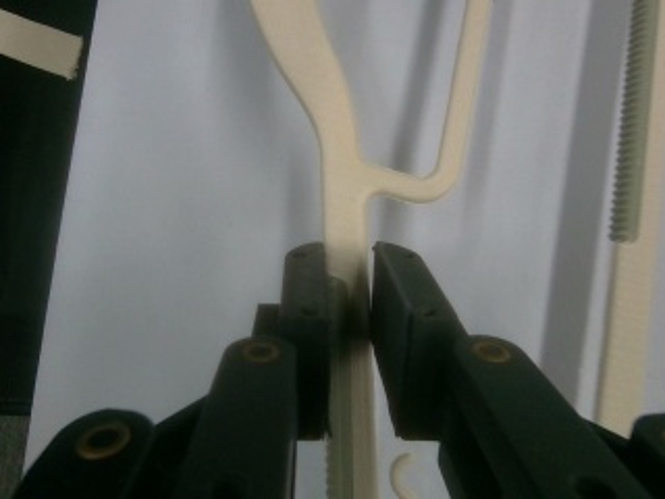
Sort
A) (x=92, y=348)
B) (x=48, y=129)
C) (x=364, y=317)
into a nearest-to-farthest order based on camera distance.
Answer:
(x=364, y=317) → (x=92, y=348) → (x=48, y=129)

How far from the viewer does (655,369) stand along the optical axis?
141 millimetres

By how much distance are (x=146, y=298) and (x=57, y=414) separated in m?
0.045

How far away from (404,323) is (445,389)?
0.040ft

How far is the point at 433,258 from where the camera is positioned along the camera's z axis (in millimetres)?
144

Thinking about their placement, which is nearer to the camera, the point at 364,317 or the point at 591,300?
the point at 364,317

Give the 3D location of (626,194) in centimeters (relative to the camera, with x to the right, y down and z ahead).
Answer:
(9.1, -1.7, 14.4)

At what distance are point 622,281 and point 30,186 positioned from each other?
27.4 centimetres

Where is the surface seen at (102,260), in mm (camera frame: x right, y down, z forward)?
(-74, 4, 142)

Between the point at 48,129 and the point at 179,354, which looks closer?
the point at 179,354

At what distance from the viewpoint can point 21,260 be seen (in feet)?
0.793

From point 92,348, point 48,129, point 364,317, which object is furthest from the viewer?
point 48,129

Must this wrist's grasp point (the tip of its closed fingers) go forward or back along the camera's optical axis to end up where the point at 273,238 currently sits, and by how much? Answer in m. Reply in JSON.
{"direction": "forward", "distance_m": 0.031}

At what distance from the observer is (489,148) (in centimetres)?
14.8

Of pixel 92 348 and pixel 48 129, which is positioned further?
pixel 48 129

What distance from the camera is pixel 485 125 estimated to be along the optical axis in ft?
0.486

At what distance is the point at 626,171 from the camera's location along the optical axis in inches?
5.73

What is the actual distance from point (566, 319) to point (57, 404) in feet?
0.526

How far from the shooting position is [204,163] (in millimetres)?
146

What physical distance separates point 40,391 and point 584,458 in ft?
0.486

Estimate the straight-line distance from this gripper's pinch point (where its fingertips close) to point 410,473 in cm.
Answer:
5.8

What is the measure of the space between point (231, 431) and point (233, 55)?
132 millimetres

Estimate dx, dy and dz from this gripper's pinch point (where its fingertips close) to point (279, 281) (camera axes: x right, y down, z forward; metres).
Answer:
(-0.019, 0.004, 0.029)

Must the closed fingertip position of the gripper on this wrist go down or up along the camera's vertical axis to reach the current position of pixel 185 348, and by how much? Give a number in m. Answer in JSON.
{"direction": "down", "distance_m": 0.024}

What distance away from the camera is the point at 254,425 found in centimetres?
5.4

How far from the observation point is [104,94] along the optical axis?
14.8 cm

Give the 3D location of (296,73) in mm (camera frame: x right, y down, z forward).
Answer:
(-8, -39, 100)
